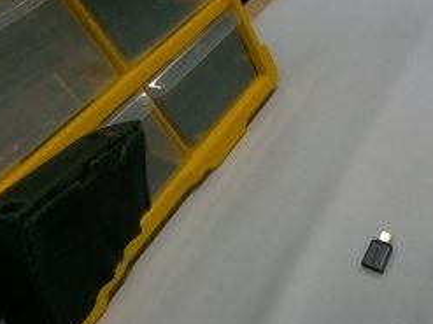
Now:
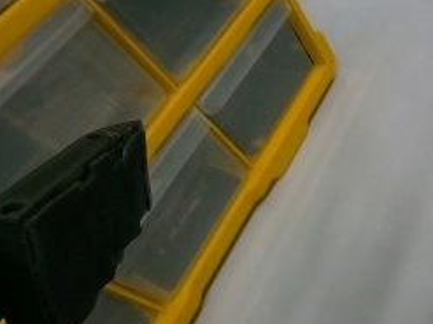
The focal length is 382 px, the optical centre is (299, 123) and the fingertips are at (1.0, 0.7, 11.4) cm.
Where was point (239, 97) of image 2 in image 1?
[185, 89]
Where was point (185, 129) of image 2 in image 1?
[130, 106]
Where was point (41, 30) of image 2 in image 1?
out of view
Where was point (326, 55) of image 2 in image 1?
[269, 66]
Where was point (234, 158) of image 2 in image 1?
[173, 144]
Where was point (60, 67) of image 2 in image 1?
[23, 31]
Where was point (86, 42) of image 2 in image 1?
[50, 15]
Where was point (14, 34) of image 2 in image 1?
out of view
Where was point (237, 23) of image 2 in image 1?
[190, 25]
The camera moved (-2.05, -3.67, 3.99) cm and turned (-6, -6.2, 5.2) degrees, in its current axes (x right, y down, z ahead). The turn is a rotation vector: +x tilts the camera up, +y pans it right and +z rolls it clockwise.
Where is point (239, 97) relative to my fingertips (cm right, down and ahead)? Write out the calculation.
Same point in image 1: (185, 89)
Lens distortion: small
With the camera's turn undone = (185, 89) rotated by (6, 6.2, -5.2) degrees = (223, 58)
Shift in y = 58 - 97 = -39 px
Pixels from centre = 58 - 123 = -65 px
Depth = (focal length · move down - pixels from centre · move ahead) / shift = (382 · (-3.67) - (-65) · 3.99) / (-39) = (-1401.94 - (-259.35)) / (-39) = -1142.59 / (-39) = 29.3 cm
Right of the camera = (x - centre x) · depth / focal length = (239 - 299) · 29.3 / 382 = -4.6 cm
Down from the camera = (y - centre y) · depth / focal length = (97 - 123) · 29.3 / 382 = -2.0 cm
From the fingertips = (right, down, depth) - fingertips = (-4.6, -2.0, 29.3) - (1.0, 0.7, 11.4) = (-5.6, -2.7, 17.9) cm
Is that point where the fingertips would close? no
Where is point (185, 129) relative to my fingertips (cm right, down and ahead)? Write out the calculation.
Same point in image 1: (130, 106)
Lens distortion: small
With the camera's turn undone = (130, 106) rotated by (6, 6.2, -5.2) degrees = (174, 80)
Shift in y = 80 - 129 = -49 px
Pixels from centre = 80 - 123 = -43 px
Depth = (focal length · move down - pixels from centre · move ahead) / shift = (382 · (-3.67) - (-43) · 3.99) / (-49) = (-1401.94 - (-171.57)) / (-49) = -1230.37 / (-49) = 25.1 cm
Right of the camera = (x - centre x) · depth / focal length = (185 - 299) · 25.1 / 382 = -7.5 cm
Down from the camera = (y - centre y) · depth / focal length = (129 - 123) · 25.1 / 382 = 0.4 cm
From the fingertips = (right, down, depth) - fingertips = (-7.5, 0.4, 25.1) - (1.0, 0.7, 11.4) = (-8.5, -0.3, 13.7) cm
Is that point where the fingertips would close? no
